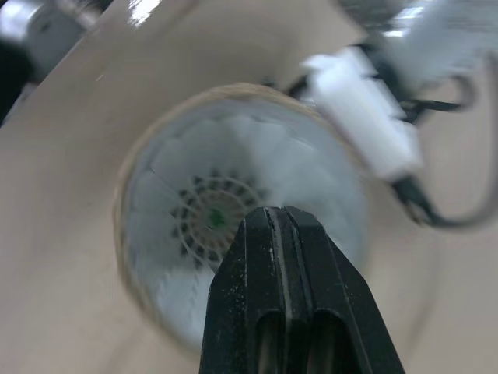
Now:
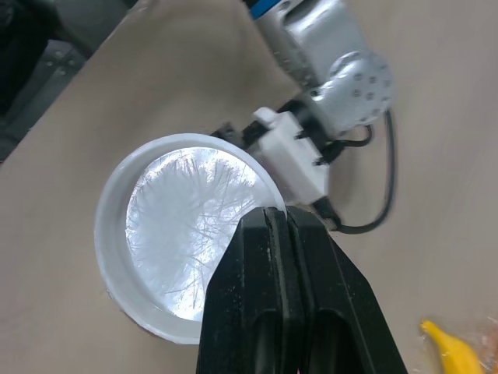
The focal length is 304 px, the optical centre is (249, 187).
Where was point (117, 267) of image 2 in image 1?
moved
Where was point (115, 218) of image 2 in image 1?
moved
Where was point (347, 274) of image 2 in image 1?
on the gripper
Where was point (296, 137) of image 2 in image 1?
moved
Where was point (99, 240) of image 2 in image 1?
moved
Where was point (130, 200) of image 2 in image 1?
moved
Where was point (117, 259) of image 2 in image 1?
moved
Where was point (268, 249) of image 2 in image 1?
on the gripper
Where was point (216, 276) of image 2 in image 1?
on the gripper
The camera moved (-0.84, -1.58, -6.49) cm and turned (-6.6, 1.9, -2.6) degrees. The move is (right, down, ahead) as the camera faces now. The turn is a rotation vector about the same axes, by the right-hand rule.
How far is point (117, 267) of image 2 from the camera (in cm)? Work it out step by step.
Same point in image 1: it moved, so can't triangulate
Estimated depth ≈ 10.3 cm
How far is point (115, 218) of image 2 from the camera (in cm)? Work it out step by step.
Same point in image 1: it moved, so can't triangulate
Estimated depth ≈ 10.6 cm
